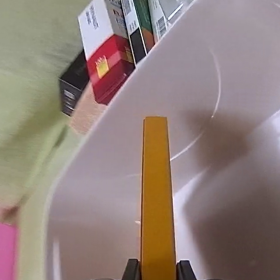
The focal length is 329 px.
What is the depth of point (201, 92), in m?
0.216
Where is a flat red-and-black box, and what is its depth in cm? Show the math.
Location: (157, 240)
Edge pixels: (140, 236), (174, 236)
Apparent span = 174 - 140 = 34 px
Physical span ≈ 1.4 cm
Depth = focal length × physical span / apparent span = 329 × 1.4 / 34 = 13.5 cm
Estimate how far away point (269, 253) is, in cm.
22.0
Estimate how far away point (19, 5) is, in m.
0.399
